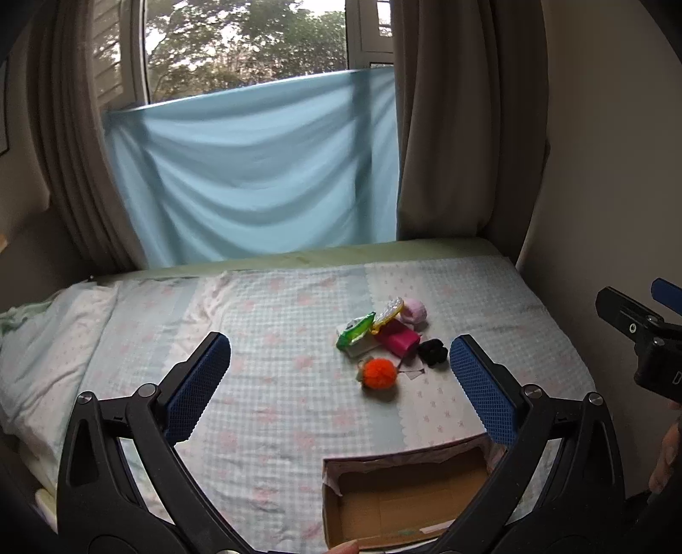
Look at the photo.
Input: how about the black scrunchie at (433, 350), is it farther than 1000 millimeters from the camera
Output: No
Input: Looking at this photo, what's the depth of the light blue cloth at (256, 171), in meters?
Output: That's 0.957 meters.
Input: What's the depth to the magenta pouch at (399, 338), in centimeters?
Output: The camera is 58.4 centimeters from the magenta pouch at (399, 338).
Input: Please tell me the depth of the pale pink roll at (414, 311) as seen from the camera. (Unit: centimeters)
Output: Close to 63.3 centimeters.
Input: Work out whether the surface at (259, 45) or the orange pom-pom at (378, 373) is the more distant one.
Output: The surface at (259, 45) is the farther one.
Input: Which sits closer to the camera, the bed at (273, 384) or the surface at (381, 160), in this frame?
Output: The bed at (273, 384) is nearer the lens.
